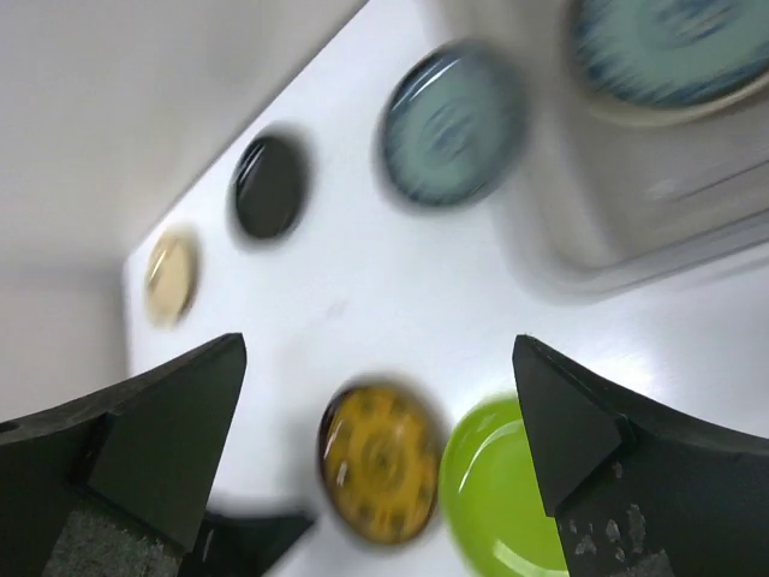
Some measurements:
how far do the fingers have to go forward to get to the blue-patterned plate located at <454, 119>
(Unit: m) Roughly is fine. Roughly 0.31 m.
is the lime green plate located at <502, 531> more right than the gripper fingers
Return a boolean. true
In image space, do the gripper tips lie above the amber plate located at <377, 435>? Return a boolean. True.
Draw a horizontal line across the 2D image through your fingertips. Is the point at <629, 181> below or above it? The point at <629, 181> appears above the fingertips in the 2D image.
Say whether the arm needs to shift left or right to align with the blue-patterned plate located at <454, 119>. I'd say right.
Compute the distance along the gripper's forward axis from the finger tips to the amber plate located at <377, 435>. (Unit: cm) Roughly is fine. Roughly 10 cm ahead of the tips.
